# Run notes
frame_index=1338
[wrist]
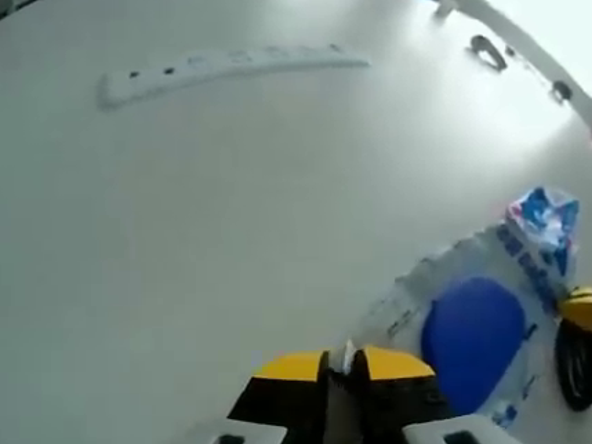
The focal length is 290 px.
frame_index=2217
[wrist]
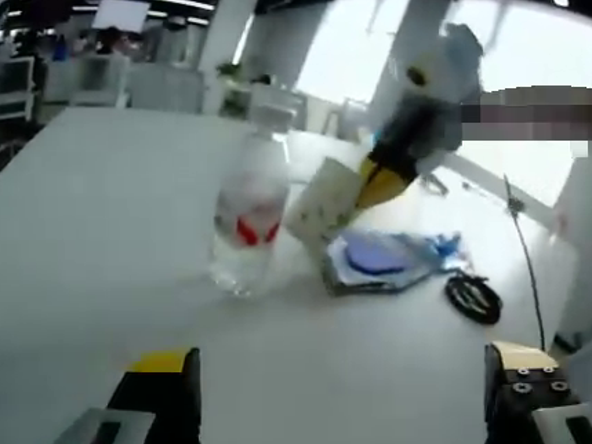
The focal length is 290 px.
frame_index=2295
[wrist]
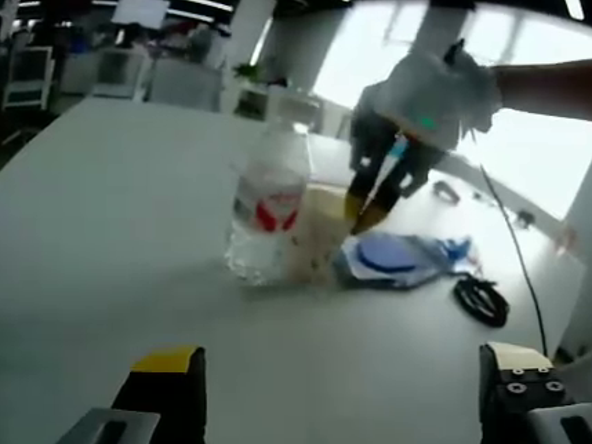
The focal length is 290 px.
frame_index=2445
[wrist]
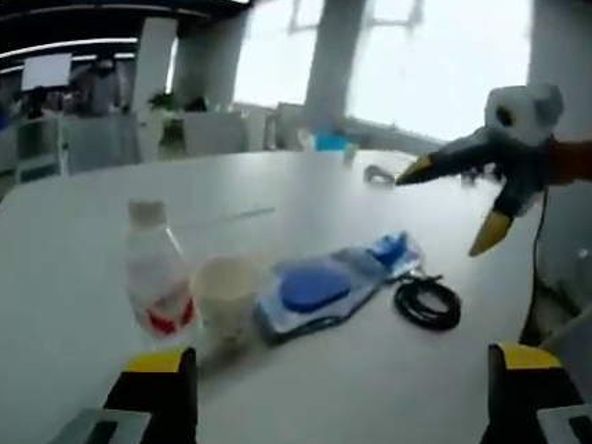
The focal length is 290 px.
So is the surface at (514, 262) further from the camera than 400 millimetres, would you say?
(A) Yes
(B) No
A
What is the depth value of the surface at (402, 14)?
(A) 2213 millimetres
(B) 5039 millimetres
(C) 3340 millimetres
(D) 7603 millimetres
A
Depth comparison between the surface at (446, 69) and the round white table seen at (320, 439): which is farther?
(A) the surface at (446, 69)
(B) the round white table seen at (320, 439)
A
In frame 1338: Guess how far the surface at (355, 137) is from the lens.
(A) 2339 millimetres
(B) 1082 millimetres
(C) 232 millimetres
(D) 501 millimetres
C
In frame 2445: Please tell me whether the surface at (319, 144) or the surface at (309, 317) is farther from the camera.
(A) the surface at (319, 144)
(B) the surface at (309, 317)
A
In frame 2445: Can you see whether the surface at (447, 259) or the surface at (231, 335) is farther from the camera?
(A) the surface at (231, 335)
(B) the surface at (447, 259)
B
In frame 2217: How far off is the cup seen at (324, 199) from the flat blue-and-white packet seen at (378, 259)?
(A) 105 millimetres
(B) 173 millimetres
B
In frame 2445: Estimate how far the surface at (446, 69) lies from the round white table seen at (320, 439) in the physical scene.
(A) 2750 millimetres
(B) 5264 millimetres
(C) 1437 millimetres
A
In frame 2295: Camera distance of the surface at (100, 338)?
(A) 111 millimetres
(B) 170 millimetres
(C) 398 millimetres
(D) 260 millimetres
B
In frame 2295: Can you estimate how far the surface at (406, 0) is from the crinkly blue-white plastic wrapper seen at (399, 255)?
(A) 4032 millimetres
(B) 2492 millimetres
A
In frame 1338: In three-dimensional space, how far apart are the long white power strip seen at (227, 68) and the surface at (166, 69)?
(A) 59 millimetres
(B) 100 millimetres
A
